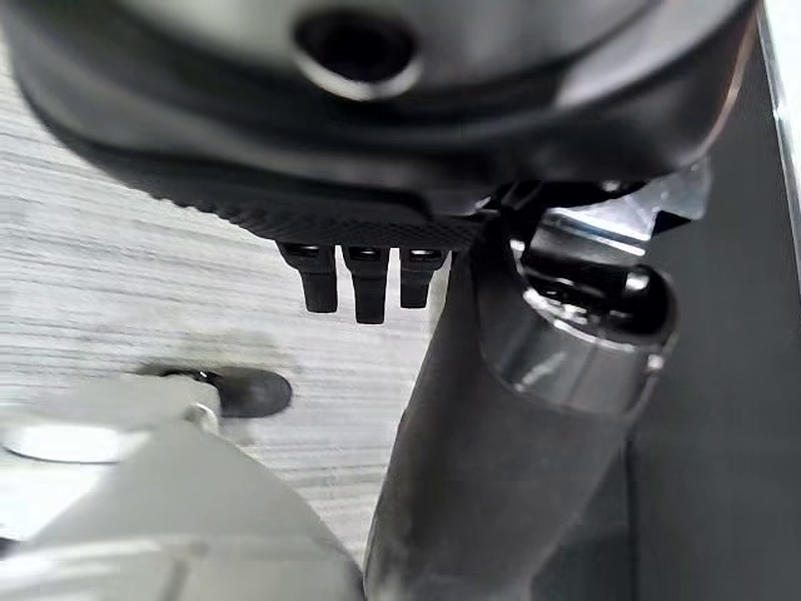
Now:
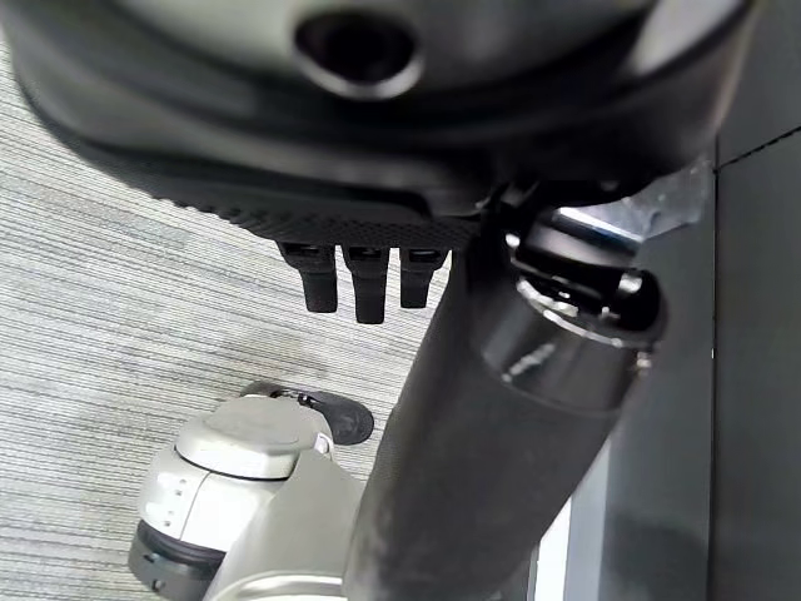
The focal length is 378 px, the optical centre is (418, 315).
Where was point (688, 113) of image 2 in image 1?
on the gripper
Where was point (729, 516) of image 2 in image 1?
[647, 423]
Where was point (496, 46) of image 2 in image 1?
on the gripper
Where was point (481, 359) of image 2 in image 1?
on the gripper
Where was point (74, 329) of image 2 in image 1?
out of view
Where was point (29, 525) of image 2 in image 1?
out of view
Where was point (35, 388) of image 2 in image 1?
out of view
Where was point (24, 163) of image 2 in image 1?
out of view
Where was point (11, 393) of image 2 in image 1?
out of view
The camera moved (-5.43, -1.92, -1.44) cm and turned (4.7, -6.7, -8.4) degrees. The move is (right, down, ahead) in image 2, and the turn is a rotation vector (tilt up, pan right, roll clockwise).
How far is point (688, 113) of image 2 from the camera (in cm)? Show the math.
In image 1: it moves with the camera, so can't triangulate
Depth by eye ≈ 4.7 cm
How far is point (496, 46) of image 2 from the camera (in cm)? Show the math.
In image 1: it moves with the camera, so can't triangulate
Depth by eye ≈ 4.1 cm
